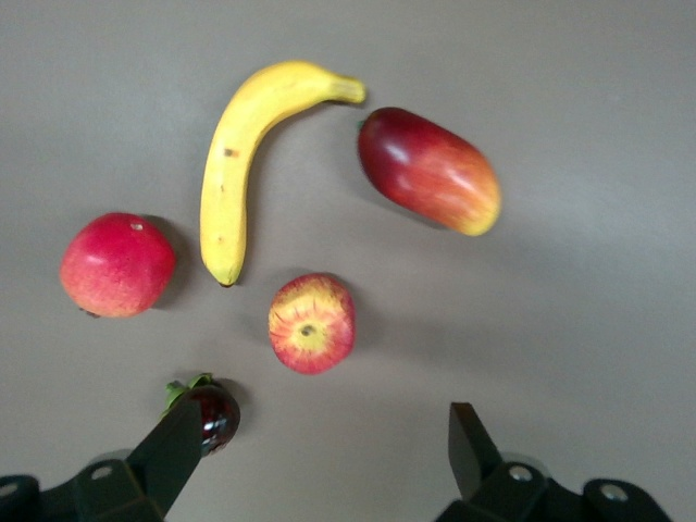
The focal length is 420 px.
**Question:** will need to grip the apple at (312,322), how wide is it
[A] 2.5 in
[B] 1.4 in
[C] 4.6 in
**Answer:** A

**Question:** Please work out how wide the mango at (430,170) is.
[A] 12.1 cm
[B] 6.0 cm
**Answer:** B

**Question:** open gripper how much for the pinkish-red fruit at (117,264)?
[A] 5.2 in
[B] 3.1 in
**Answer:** B

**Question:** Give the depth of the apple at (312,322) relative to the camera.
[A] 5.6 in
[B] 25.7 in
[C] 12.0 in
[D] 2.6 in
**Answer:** C

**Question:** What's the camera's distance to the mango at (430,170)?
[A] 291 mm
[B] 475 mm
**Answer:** A

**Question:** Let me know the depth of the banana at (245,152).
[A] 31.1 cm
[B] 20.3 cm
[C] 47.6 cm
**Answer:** A

